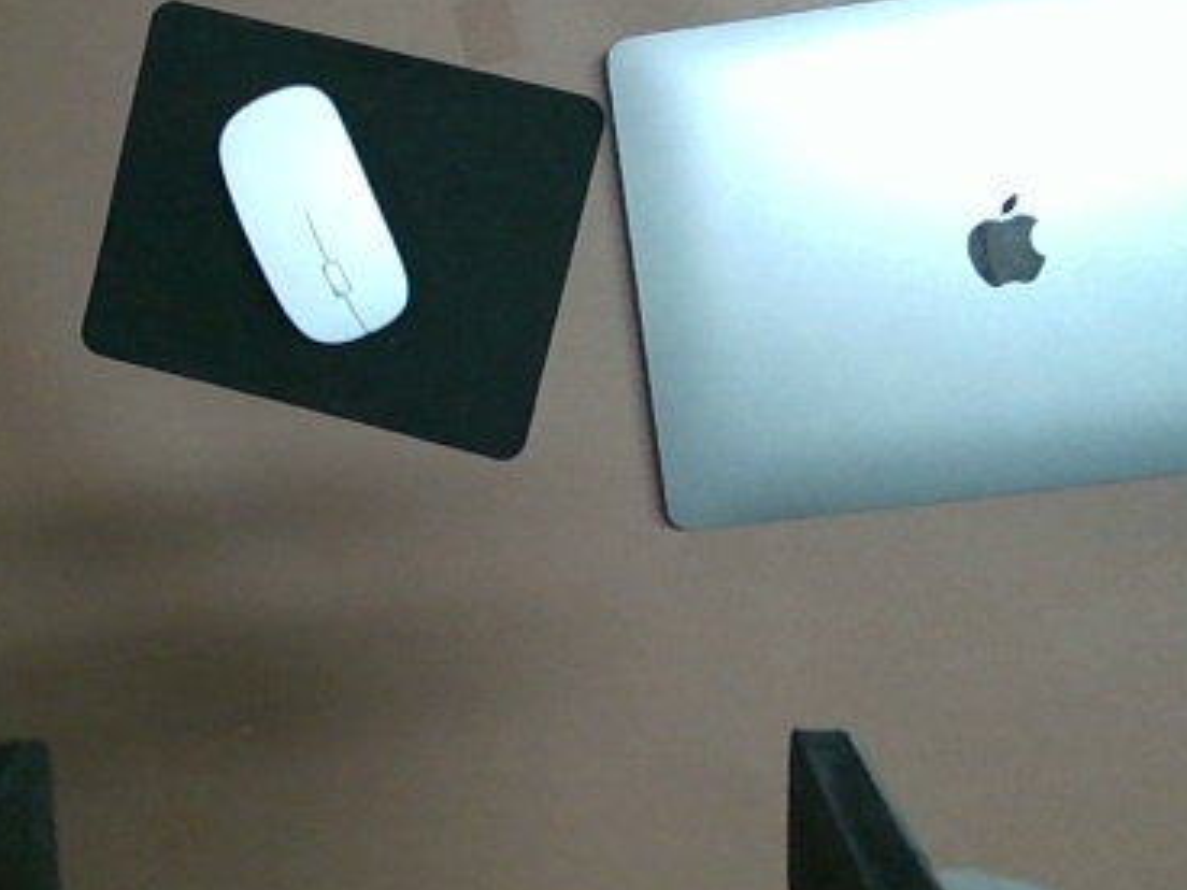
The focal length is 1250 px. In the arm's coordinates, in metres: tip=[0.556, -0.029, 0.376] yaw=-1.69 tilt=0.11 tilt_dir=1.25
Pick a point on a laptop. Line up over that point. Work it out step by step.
Laptop: pixel (1017, 237)
Going straight down, the gripper lands at: (583, 377)
Error right in the image ≈ 0.180 m
Error up in the image ≈ 0.058 m
Image right, in the arm's axes = (cos(yaw), sin(yaw)) = (cos(-1.69), sin(-1.69)) = (-0.119, -0.993)
Image up, in the arm's axes = (-sin(yaw), cos(yaw)) = (0.993, -0.119)
Move = error right × image right + error up × image up = 0.180 × (-0.119, -0.993) + 0.058 × (0.993, -0.119) = (0.036, -0.186) m
Target = tip + move = (0.556, -0.029) + (0.036, -0.186) = (0.592, -0.215) m
Length of the move = √(0.036² + (-0.186)²) = 0.189 m
Already lined up (within 0.02 m)? 0.189 ≥ 0.02, so no
